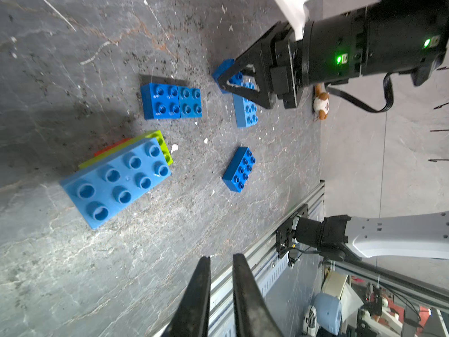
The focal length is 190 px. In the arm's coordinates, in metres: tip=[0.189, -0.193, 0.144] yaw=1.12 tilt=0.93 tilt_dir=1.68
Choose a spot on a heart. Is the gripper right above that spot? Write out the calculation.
Heart: pixel (116, 175)
Where the gripper would land: (119, 214)
Offset right in the image ≈ -0.023 m
Offset up in the image ≈ 0.041 m
Image right, in the arm's axes = (cos(yaw), sin(yaw)) = (cos(1.12), sin(1.12)) = (0.436, 0.900)
Image up, in the arm's axes = (-sin(yaw), cos(yaw)) = (-0.900, 0.436)
Move = offset right * image right + offset up * image up = -0.023 * (0.436, 0.900) + 0.041 * (-0.900, 0.436) = (-0.047, -0.003) m
New position = tip + move = (0.189, -0.193) + (-0.047, -0.003) = (0.142, -0.196) m
Length of the move = sqrt((-0.047)^2 + (-0.003)^2) = 0.047 m
Lined up (within 0.02 m)? 0.047 >= 0.02, so no
